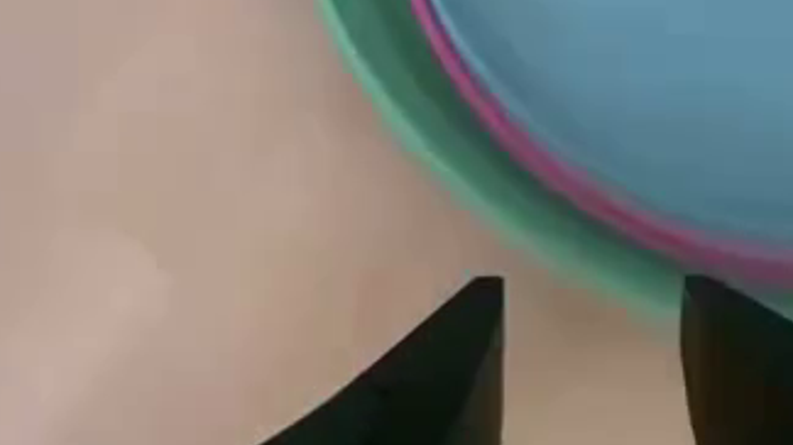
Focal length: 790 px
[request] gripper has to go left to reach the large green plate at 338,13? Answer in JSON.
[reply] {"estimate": true}
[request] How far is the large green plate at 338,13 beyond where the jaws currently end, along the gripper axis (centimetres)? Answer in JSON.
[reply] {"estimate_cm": 7.4}
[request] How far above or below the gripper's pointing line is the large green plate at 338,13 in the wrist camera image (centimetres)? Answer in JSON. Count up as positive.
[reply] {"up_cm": 2.9}
